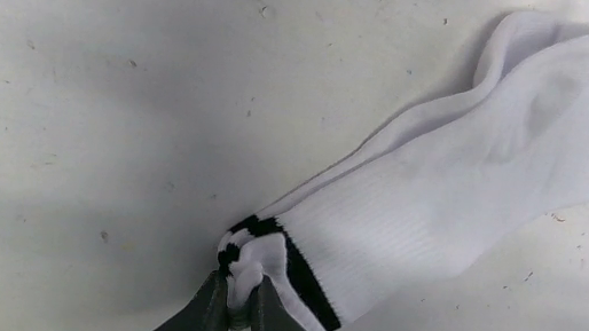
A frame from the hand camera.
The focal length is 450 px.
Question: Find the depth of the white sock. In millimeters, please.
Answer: The camera is 169 mm from the white sock.

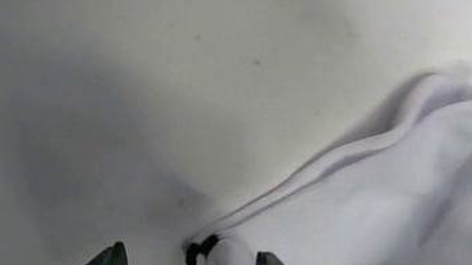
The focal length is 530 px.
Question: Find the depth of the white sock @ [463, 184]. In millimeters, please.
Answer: The camera is 256 mm from the white sock.

